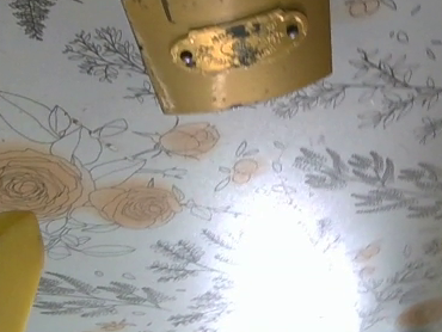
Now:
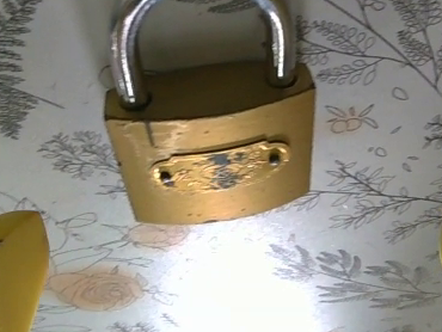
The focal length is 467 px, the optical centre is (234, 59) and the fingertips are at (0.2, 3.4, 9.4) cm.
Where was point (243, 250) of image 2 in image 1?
[274, 156]
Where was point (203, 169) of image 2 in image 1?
[222, 44]
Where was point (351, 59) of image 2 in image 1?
out of view
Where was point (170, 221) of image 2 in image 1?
[196, 109]
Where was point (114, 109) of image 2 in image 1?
out of view
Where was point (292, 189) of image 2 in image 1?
[314, 69]
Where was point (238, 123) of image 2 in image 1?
out of view
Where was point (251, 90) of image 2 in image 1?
out of view
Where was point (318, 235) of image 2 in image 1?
[347, 136]
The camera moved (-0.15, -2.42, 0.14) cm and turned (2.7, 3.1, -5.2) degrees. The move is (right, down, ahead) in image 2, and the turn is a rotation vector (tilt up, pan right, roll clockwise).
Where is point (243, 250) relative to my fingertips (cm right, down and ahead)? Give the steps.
Match in image 1: (274, 156)
Lens distortion: small
With the camera's turn undone = (274, 156) rotated by (-2.7, -3.1, 5.2) degrees = (239, 181)
Parallax in y = 181 - 250 = -69 px
Pixels from centre = 181 - 59 = 122 px
Depth = (focal length * move down - pixels from centre * move ahead) / parallax = (467 * (-2.42) - 122 * 0.14) / (-69) = (-1130.14 - 17.08) / (-69) = -1147.22 / (-69) = 16.6 cm
Right of the camera = (x - centre x) * depth / focal length = (243 - 234) * 16.6 / 467 = 0.3 cm
Down from the camera = (y - centre y) * depth / focal length = (250 - 59) * 16.6 / 467 = 6.8 cm
From the fingertips = (right, down, depth) - fingertips = (0.3, 6.8, 16.6) - (0.2, 3.4, 9.4) = (0.1, 3.4, 7.2) cm
Between the fingers? no
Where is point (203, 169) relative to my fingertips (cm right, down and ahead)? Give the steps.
Match in image 1: (222, 44)
Lens distortion: small
With the camera's turn undone = (222, 44) rotated by (-2.7, -3.1, 5.2) degrees = (197, 64)
Parallax in y = 64 - 169 = -105 px
Pixels from centre = 64 - 59 = 5 px
Depth = (focal length * move down - pixels from centre * move ahead) / parallax = (467 * (-2.42) - 5 * 0.14) / (-105) = (-1130.14 - 0.7) / (-105) = -1130.84 / (-105) = 10.8 cm
Right of the camera = (x - centre x) * depth / focal length = (203 - 234) * 10.8 / 467 = -0.7 cm
Down from the camera = (y - centre y) * depth / focal length = (169 - 59) * 10.8 / 467 = 2.5 cm
From the fingertips = (right, down, depth) - fingertips = (-0.7, 2.5, 10.8) - (0.2, 3.4, 9.4) = (-0.9, -0.9, 1.4) cm
Between the fingers? no
